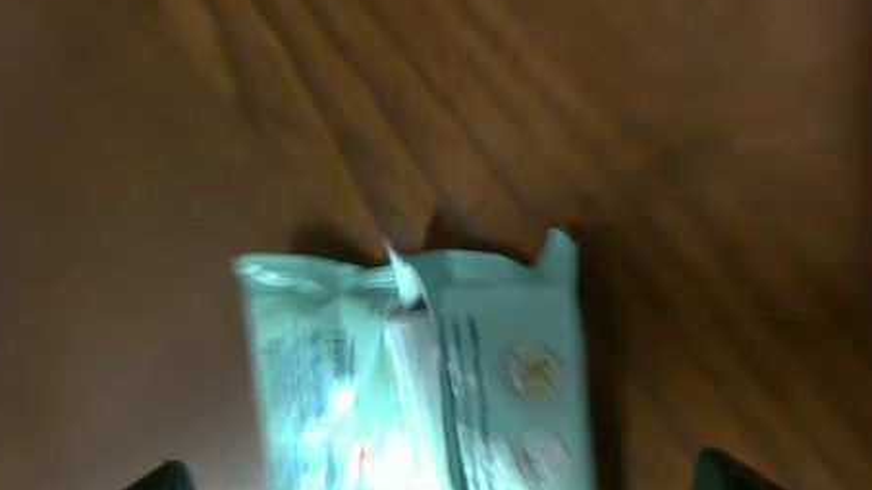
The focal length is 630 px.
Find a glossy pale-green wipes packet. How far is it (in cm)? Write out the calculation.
Pixel: (421, 371)
Edge pixels: (266, 457), (589, 429)
Size in the image = √((589 - 266)² + (457 - 429)²) = 324 px
Real size ≈ 8.2 cm
Distance = focal length · real size / size in the image = 630 · 8.2 / 324 = 15.9 cm
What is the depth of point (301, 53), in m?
0.178
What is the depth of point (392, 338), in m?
0.146
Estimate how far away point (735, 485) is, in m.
0.083
